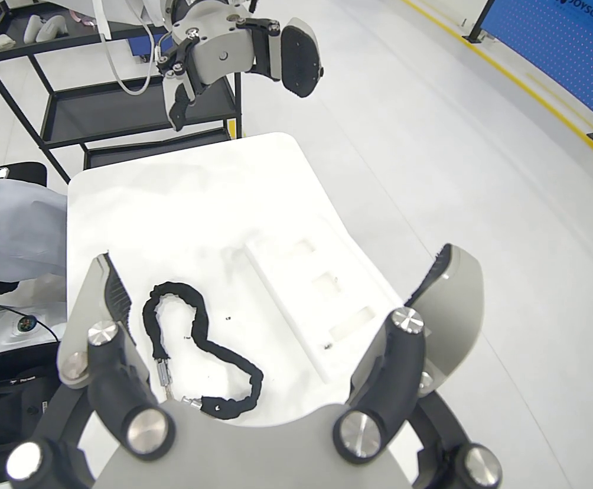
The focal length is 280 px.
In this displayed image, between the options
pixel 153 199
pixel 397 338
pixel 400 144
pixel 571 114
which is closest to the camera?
pixel 397 338

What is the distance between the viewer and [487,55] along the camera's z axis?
2440 mm

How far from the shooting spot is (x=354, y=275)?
57.7 centimetres

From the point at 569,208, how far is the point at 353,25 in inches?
86.49

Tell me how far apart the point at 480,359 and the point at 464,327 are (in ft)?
4.397

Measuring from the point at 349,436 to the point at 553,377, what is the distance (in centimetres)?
157.6

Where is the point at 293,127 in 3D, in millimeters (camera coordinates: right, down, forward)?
(-24, -713, 1674)

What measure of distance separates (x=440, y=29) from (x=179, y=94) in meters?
3.407

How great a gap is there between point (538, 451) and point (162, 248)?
4.732 ft

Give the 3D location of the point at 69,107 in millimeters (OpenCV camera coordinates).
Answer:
(-951, -580, 1041)

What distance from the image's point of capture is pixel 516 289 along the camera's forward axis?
4.393 ft

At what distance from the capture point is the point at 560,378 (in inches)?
45.70

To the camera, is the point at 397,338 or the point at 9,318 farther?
the point at 9,318

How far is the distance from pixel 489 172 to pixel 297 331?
1736 millimetres

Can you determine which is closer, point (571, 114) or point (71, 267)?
point (71, 267)

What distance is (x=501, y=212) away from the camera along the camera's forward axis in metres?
1.557

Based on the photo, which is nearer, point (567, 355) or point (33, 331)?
point (33, 331)

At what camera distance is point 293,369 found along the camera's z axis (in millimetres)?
507

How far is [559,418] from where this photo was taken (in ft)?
3.554

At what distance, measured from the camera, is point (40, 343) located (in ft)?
2.188

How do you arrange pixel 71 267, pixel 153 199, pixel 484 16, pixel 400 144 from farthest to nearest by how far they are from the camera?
pixel 484 16
pixel 400 144
pixel 153 199
pixel 71 267

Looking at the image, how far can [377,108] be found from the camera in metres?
1.864

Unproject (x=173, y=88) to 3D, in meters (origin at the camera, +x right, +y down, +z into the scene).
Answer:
(-0.111, -0.142, 0.237)
